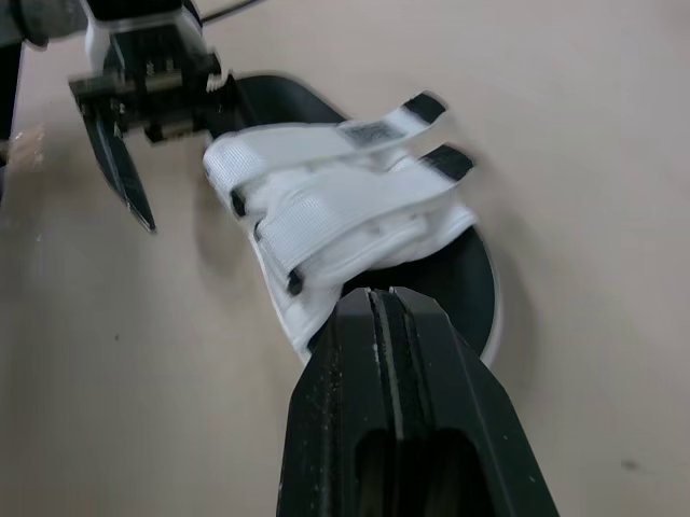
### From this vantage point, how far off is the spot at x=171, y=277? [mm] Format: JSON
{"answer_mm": 233}

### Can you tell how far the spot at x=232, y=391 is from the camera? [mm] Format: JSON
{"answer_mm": 189}

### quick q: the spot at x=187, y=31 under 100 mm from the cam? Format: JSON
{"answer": false}

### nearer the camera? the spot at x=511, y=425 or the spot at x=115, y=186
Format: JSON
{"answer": "spot at x=511, y=425"}

